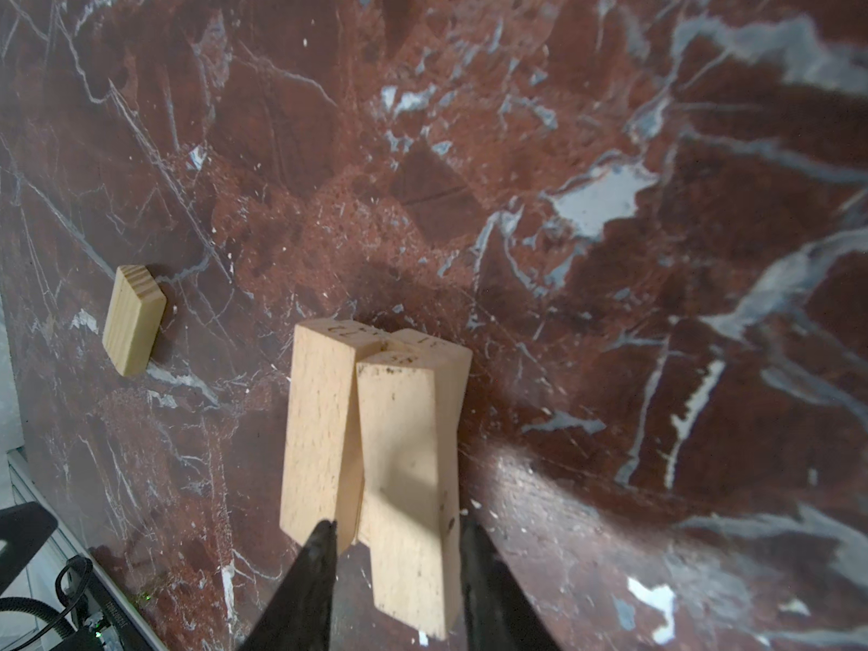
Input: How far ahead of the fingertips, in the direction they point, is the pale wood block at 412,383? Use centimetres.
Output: approximately 2 cm
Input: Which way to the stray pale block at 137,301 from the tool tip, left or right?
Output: left
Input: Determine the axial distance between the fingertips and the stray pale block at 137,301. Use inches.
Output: approximately 5 in
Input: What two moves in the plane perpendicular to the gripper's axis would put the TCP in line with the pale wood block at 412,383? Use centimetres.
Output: right by 1 cm, up by 3 cm
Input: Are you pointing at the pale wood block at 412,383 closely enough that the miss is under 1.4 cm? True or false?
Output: false
